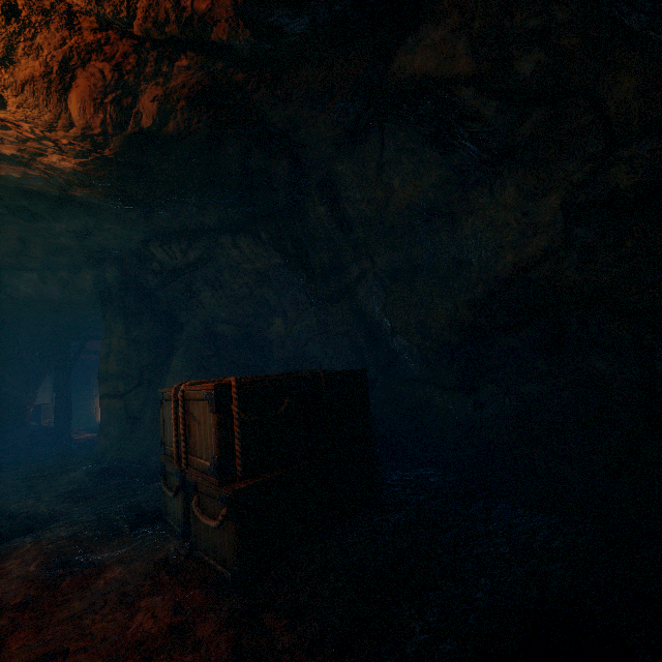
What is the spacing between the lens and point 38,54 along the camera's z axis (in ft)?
9.53

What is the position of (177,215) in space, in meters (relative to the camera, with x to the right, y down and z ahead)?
(-3.10, -2.33, 6.68)

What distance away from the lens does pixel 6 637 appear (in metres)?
2.44

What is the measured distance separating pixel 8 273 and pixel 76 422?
40.6 ft

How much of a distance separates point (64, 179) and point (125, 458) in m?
6.25

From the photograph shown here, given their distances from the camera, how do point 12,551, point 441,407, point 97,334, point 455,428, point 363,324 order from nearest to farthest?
1. point 12,551
2. point 455,428
3. point 441,407
4. point 363,324
5. point 97,334

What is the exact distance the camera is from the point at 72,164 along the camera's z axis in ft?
13.1

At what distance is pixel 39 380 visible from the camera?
12.9 metres

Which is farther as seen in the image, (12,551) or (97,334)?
(97,334)

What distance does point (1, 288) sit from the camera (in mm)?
8969

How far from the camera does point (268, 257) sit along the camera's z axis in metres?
7.54

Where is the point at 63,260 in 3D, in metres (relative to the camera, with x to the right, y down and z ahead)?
(-6.77, -1.79, 8.38)

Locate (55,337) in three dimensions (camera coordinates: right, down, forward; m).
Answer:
(-10.83, 0.26, 13.00)

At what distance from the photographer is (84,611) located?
2650 mm

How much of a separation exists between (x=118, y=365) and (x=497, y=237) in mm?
8996

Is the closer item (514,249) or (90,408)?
(514,249)

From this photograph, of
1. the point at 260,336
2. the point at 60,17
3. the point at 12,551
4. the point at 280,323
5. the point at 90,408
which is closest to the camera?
the point at 60,17

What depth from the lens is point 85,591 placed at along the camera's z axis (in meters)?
2.93

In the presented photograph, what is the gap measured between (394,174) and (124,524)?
20.3 ft

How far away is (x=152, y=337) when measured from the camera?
9227 mm

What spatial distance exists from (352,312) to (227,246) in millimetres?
3223

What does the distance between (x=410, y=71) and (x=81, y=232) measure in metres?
7.03

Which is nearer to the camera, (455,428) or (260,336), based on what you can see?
(455,428)
